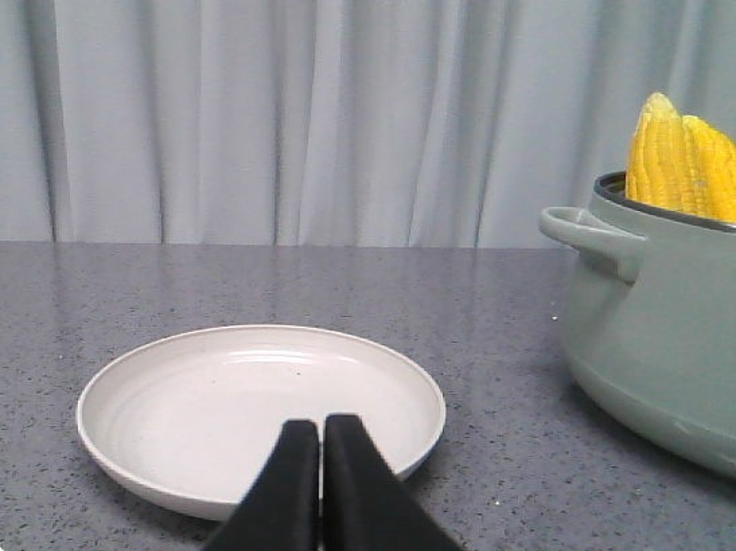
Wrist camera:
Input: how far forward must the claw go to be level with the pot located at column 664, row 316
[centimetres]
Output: 20 centimetres
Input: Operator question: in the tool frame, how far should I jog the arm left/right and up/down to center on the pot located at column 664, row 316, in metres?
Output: 0.18 metres right, then 0.06 metres down
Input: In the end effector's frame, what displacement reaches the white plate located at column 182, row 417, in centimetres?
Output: 7 centimetres left, then 13 centimetres down, then 23 centimetres forward
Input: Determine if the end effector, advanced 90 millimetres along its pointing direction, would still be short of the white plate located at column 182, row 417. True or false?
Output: True
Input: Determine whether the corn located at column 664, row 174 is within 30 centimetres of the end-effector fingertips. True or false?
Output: False
